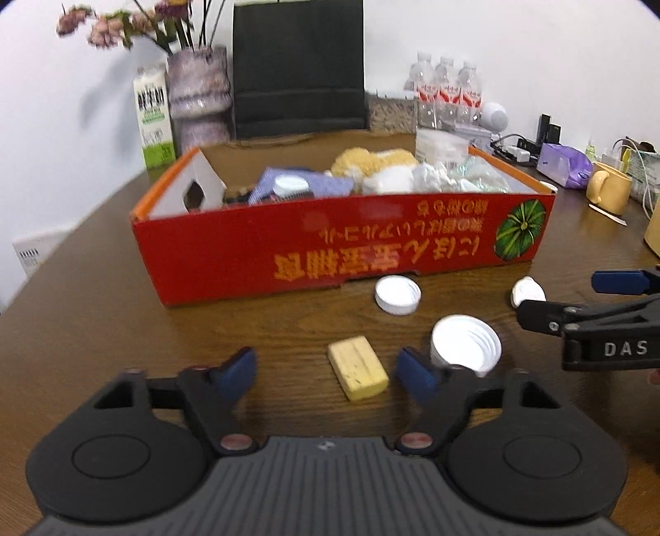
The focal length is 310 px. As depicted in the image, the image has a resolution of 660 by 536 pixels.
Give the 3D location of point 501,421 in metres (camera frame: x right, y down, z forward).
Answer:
(0.043, 0.035, 0.060)

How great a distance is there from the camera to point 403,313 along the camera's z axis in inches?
7.90

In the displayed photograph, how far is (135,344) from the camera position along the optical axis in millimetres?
179

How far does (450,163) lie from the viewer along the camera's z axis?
0.986 ft

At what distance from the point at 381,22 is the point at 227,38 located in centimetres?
35.4

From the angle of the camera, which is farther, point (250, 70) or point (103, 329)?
point (250, 70)

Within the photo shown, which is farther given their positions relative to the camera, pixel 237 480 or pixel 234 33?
pixel 234 33

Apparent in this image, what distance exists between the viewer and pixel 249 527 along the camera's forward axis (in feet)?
0.116

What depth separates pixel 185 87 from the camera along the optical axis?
1.569ft

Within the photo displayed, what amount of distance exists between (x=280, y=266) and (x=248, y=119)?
1.575ft

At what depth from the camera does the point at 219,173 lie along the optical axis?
0.372 m

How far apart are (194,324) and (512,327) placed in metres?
0.222

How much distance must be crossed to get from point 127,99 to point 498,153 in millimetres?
938

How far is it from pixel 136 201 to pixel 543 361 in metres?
0.532

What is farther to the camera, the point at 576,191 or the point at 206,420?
the point at 576,191

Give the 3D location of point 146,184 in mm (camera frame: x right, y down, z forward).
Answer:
(-331, -167, 474)

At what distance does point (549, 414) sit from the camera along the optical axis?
0.190 ft

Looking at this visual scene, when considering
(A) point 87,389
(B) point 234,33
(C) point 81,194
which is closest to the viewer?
(A) point 87,389

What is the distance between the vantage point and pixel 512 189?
26.4 cm

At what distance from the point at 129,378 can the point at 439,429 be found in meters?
0.092

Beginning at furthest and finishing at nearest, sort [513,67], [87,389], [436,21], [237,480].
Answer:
[513,67] > [436,21] > [87,389] > [237,480]

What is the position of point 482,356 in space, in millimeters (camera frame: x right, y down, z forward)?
(87, 46, 154)

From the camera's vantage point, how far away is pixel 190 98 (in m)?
0.493
